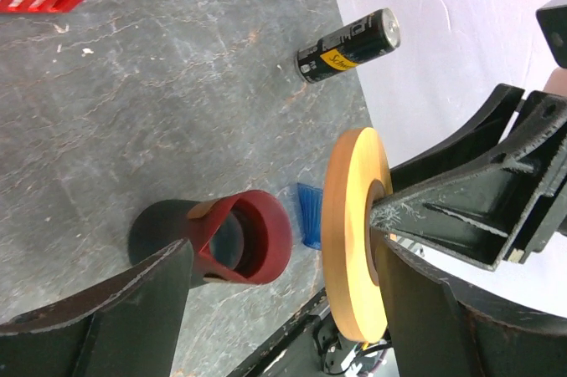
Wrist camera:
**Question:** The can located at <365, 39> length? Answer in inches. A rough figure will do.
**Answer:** 6

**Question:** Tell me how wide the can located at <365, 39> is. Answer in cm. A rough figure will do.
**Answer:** 5

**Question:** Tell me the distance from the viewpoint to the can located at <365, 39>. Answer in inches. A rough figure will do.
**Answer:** 19

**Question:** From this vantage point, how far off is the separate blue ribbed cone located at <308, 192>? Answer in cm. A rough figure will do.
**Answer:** 52

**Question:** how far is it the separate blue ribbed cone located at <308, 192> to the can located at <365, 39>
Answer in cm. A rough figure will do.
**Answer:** 22

